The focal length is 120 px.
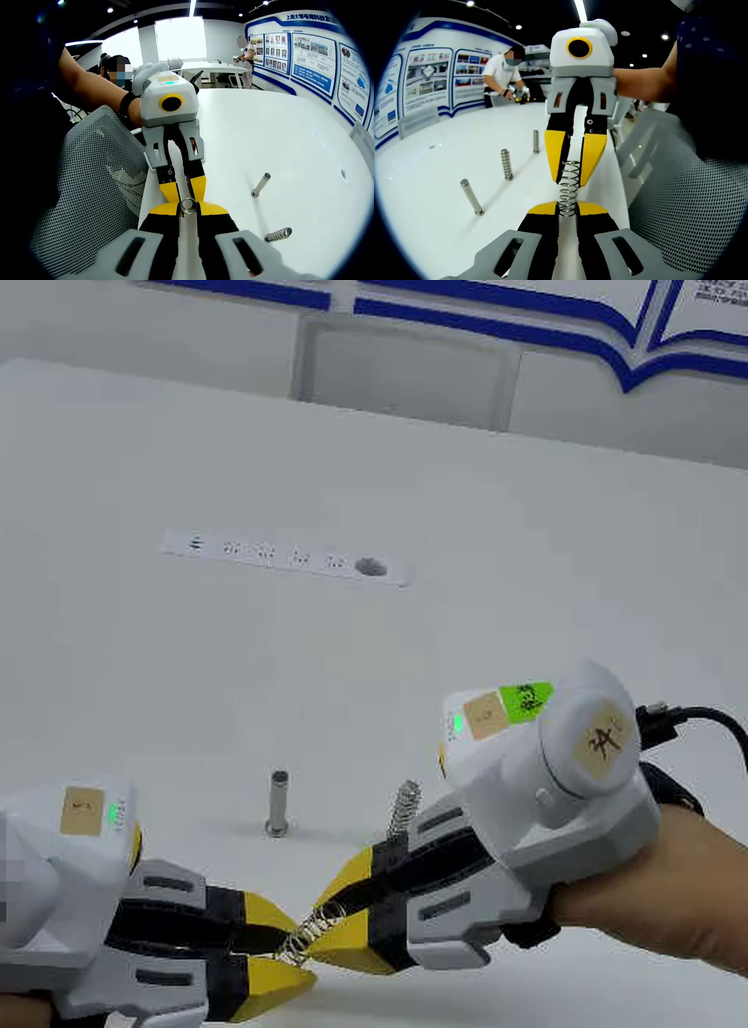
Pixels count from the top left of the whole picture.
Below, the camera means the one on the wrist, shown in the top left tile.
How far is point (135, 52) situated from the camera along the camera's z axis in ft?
10.648

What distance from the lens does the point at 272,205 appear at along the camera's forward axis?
0.162 meters

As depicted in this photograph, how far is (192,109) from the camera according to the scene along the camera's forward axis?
6.20 inches

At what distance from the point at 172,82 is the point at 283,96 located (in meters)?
0.804

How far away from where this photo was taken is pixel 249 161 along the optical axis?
9.70 inches

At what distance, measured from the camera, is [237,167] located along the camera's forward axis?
0.784 ft

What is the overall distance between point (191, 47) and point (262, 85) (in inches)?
104.93

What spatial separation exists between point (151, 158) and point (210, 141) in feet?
0.626

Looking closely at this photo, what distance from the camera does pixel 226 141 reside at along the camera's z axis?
0.995ft

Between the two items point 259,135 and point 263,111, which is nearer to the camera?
point 259,135

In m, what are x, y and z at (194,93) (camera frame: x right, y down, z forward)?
(0.006, -0.060, 0.137)

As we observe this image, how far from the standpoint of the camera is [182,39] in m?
3.051

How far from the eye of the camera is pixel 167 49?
3327 millimetres

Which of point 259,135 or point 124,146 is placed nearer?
point 124,146

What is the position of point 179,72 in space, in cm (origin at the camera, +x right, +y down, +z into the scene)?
(-33.4, -249.8, 377.7)

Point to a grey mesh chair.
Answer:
(93, 174)

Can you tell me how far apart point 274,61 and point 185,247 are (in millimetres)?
3659

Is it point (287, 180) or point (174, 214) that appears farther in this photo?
point (287, 180)
